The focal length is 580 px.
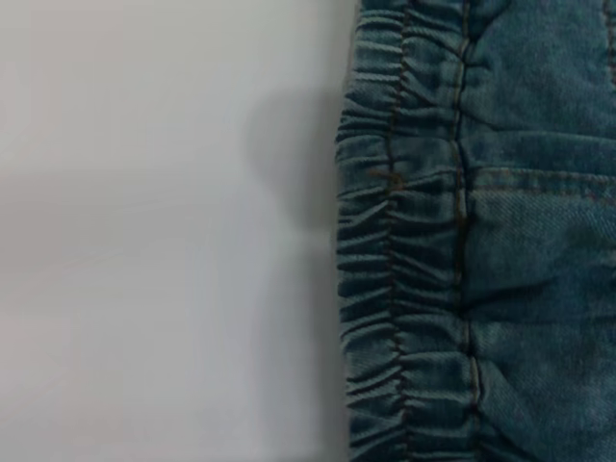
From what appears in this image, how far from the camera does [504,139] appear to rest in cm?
23.4

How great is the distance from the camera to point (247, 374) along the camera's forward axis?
22.7cm

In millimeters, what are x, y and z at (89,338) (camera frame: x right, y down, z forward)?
(-82, 40, 228)

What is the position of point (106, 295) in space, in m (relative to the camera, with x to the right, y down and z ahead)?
(-0.077, 0.024, 0.232)

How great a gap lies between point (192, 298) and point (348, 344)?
0.211ft

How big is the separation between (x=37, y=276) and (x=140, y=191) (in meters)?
0.05

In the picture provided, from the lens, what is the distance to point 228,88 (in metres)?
0.25

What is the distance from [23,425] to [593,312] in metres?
0.22

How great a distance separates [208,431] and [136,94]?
0.464 feet

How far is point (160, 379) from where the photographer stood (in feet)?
0.74

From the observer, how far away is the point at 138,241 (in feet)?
0.78

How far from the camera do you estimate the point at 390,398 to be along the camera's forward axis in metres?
0.22

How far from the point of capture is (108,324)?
230 millimetres

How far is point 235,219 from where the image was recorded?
9.49 inches

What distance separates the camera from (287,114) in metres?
0.25

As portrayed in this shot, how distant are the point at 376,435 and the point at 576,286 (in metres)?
0.09

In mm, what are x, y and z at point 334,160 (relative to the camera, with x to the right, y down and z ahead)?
(14, -31, 247)

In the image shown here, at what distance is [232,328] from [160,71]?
0.12 m
